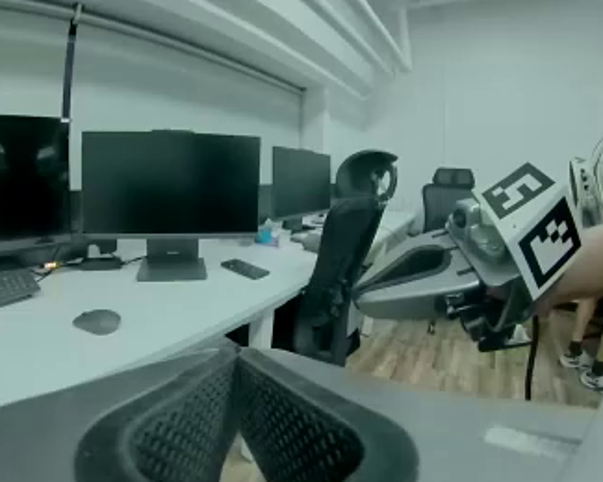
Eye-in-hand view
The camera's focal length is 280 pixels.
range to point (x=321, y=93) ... 82.6 inches
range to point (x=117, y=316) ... 19.7 inches
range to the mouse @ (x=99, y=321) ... 18.5 inches
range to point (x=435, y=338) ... 78.7 inches
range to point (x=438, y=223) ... 93.5 inches
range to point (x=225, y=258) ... 39.4 inches
